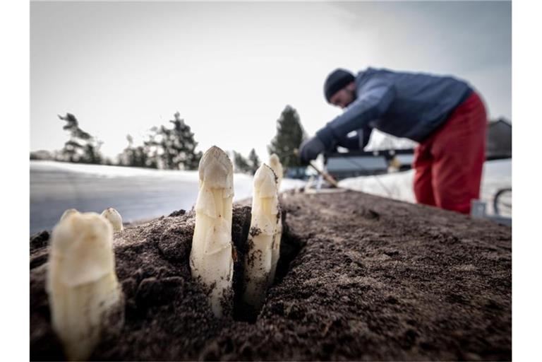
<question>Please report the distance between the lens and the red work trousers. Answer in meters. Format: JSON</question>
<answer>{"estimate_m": 1.44}</answer>
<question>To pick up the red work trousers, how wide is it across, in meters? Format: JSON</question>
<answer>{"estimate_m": 0.42}</answer>
